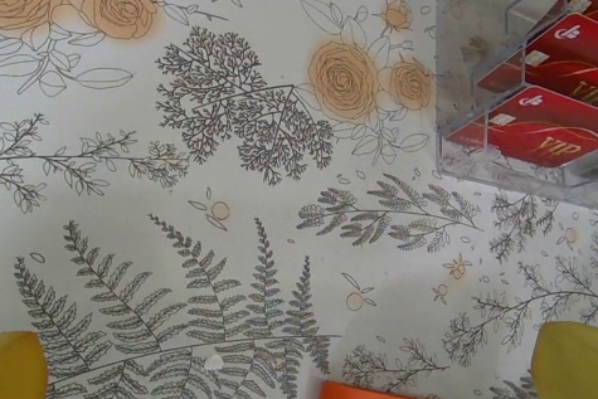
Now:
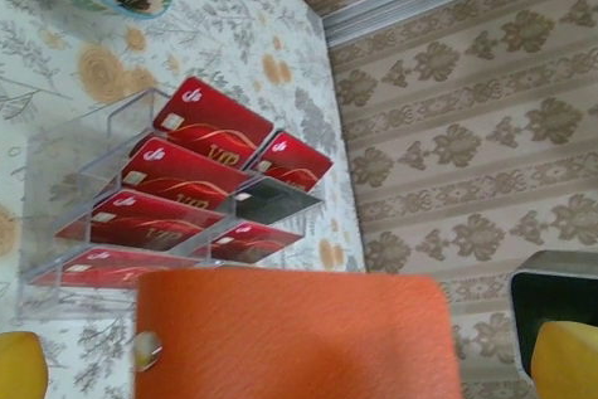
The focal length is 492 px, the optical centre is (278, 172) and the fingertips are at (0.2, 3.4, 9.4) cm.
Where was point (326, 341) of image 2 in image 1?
out of view
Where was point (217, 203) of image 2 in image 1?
out of view
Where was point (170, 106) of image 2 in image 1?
out of view
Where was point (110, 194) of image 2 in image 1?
[551, 23]
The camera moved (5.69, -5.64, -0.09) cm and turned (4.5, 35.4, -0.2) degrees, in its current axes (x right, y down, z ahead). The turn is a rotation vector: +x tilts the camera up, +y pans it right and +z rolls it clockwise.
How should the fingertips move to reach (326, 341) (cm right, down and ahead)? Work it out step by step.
In image 1: out of view, so can't triangulate
Depth by eye ≈ 9.7 cm
Right of the camera = (x - centre x) · depth / focal length = (326 - 278) · 9.7 / 492 = 0.9 cm
Down from the camera = (y - centre y) · depth / focal length = (341 - 172) · 9.7 / 492 = 3.3 cm
Offset = (right, down, depth) - fingertips = (0.9, 3.3, 9.7) - (0.2, 3.4, 9.4) = (0.7, -0.1, 0.3) cm
If I closed now, would that point be between the fingertips? yes
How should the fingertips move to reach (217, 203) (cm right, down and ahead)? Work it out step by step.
In image 1: out of view, so can't triangulate
Depth by eye ≈ 31.6 cm
Right of the camera = (x - centre x) · depth / focal length = (217 - 278) · 31.6 / 492 = -3.9 cm
Down from the camera = (y - centre y) · depth / focal length = (203 - 172) · 31.6 / 492 = 2.0 cm
Offset = (right, down, depth) - fingertips = (-3.9, 2.0, 31.6) - (0.2, 3.4, 9.4) = (-4.1, -1.4, 22.2) cm
If I closed now, would that point be between the fingertips? no
